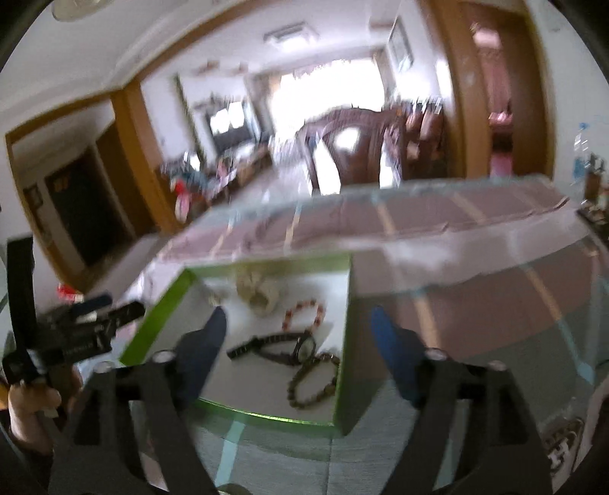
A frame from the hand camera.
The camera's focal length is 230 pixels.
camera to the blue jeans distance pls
no blue jeans visible
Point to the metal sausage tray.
not in the image
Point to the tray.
x=152, y=328
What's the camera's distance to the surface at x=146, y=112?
233.5 cm
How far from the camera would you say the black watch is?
25.8 cm
